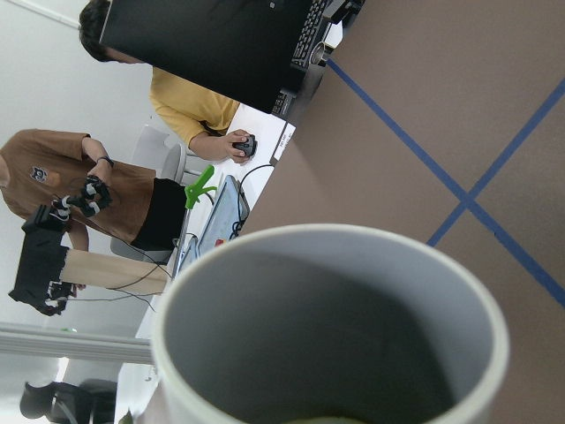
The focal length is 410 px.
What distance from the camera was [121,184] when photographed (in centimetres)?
192.1

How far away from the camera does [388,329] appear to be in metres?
0.140

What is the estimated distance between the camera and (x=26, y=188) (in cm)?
184.3

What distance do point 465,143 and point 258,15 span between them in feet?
1.565

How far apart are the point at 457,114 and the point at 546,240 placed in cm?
16.7

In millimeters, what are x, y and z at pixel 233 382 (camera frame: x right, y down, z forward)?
(-17, 60, 142)

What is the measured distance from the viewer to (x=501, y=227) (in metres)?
0.352

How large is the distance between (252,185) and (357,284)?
102.3cm

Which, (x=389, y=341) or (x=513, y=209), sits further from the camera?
(x=513, y=209)

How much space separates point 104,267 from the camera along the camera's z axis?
1653mm

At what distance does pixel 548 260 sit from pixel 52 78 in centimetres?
266.7

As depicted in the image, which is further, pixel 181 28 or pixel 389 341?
pixel 181 28

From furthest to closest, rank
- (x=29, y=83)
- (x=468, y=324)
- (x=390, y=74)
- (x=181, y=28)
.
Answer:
(x=29, y=83) > (x=181, y=28) > (x=390, y=74) > (x=468, y=324)

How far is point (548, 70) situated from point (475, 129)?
77 millimetres

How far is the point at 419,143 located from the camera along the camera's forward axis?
464 mm

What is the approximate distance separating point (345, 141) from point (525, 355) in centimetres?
37.0

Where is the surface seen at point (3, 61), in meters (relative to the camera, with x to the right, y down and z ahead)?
(-1.533, -0.819, 2.226)

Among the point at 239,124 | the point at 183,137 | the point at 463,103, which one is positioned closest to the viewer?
the point at 463,103

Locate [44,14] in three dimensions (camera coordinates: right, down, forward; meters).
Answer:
(-1.270, -1.042, 2.158)

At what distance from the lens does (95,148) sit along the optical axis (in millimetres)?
1866

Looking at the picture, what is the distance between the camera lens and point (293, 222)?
2.225 feet

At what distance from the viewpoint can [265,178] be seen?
1.085m

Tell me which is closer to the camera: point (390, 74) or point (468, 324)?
point (468, 324)
